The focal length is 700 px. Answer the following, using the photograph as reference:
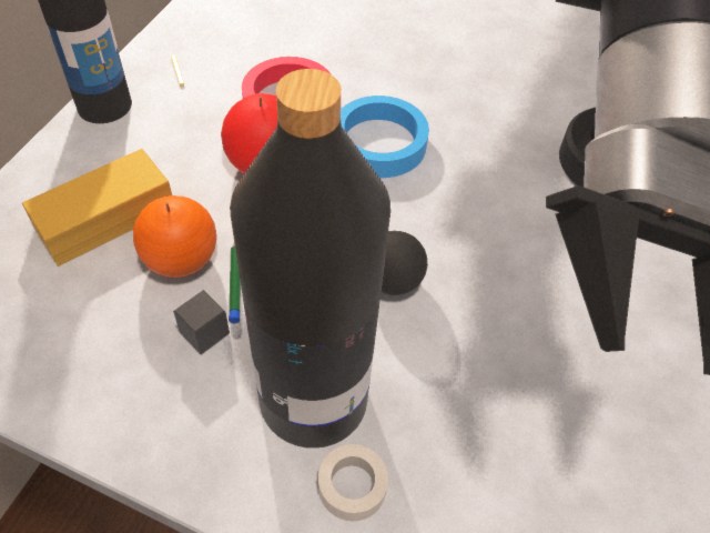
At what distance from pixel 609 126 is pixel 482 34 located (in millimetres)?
576

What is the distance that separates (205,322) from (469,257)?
254 millimetres

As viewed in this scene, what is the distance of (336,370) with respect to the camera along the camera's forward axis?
0.450m

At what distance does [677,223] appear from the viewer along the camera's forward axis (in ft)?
1.070

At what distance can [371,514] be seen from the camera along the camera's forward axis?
0.512 m

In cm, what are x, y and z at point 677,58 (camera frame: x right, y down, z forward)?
(14.4, -9.3, 32.3)

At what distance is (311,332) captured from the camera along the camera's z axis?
40.7 cm

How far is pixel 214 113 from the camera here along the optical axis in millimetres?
769

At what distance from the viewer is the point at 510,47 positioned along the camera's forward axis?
0.857 metres

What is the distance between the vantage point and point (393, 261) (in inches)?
23.28

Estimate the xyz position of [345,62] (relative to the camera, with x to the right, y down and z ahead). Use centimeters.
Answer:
(-1.1, -24.0, 82.9)

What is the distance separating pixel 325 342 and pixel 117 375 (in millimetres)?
241

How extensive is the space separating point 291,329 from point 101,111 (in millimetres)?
454

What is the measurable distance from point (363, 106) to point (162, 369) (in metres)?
0.351

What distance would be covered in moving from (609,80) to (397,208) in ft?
1.186

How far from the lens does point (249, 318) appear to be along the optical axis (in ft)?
1.432

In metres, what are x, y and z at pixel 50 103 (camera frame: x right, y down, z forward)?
(-0.478, -0.255, 1.084)

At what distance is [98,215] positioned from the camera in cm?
62.6
